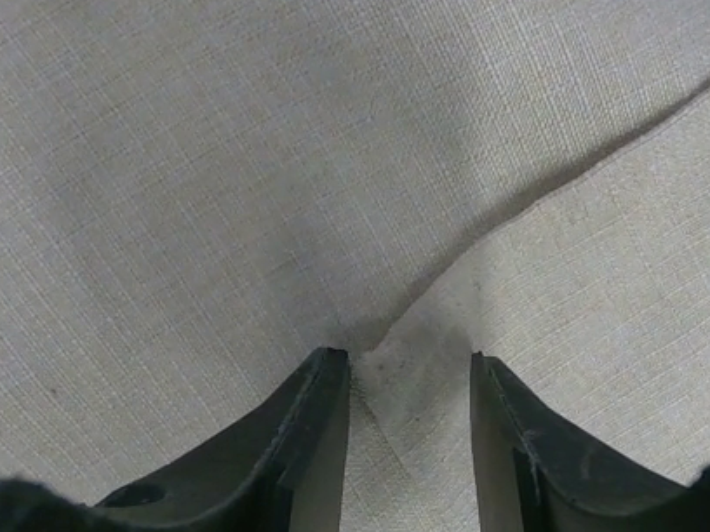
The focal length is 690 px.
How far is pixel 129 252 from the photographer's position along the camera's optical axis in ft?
0.48

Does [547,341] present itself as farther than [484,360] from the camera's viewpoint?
Yes

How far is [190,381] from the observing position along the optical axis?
0.500 feet

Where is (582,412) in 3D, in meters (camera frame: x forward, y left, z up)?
(0.161, -0.055, -0.036)

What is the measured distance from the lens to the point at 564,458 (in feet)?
0.28

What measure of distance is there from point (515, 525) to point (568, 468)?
10 mm

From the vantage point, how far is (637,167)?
0.15m

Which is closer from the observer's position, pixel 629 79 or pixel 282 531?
pixel 282 531

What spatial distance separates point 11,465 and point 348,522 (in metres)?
0.08

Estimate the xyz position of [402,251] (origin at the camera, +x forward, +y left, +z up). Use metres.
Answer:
(0.149, -0.011, 0.003)

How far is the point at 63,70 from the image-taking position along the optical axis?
0.449 ft

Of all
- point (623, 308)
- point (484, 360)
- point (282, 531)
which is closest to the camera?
point (282, 531)

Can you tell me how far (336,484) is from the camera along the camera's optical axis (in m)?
0.12

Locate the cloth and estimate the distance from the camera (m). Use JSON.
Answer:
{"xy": [213, 93], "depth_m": 0.139}

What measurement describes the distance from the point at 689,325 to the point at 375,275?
0.08 m

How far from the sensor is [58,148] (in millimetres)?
140

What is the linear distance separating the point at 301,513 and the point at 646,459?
0.387ft

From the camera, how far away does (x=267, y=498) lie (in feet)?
0.25
